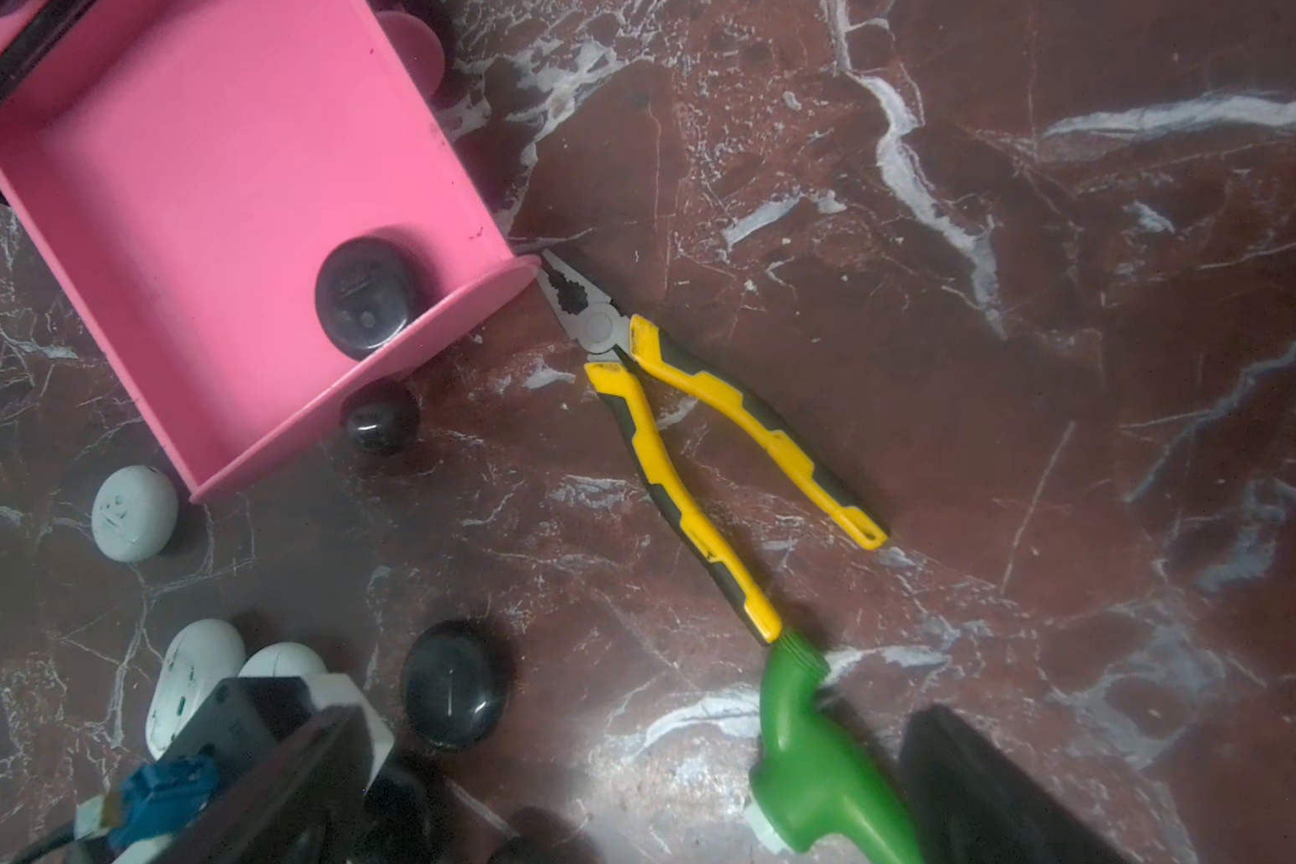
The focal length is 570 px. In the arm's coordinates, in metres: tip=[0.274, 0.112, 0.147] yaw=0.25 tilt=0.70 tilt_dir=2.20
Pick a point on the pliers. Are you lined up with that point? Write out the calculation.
Pliers: at (624, 342)
Spot straight below the gripper: (736, 614)
Offset right in the image ≈ -0.041 m
Offset up in the image ≈ 0.101 m
Image right, in the arm's axes = (cos(yaw), sin(yaw)) = (cos(0.25), sin(0.25)) = (0.969, 0.247)
Image up, in the arm's axes = (-sin(yaw), cos(yaw)) = (-0.247, 0.969)
Move = offset right × image right + offset up × image up = -0.041 × (0.969, 0.247) + 0.101 × (-0.247, 0.969) = (-0.065, 0.088) m
Target = tip + move = (0.274, 0.112) + (-0.065, 0.088) = (0.209, 0.200) m
Length of the move = √((-0.065)² + 0.088²) = 0.109 m
Lined up (within 0.02 m)? 0.109 ≥ 0.02, so no
